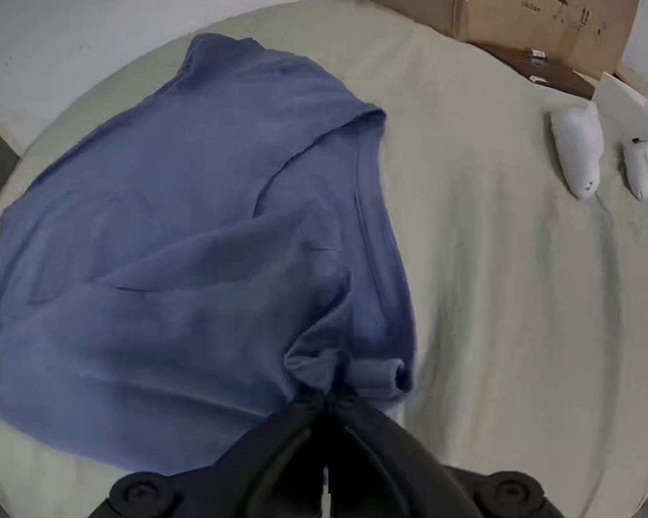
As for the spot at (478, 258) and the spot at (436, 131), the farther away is the spot at (436, 131).
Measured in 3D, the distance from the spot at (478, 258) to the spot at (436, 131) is 0.108 meters.
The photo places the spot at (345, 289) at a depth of 0.131 meters.
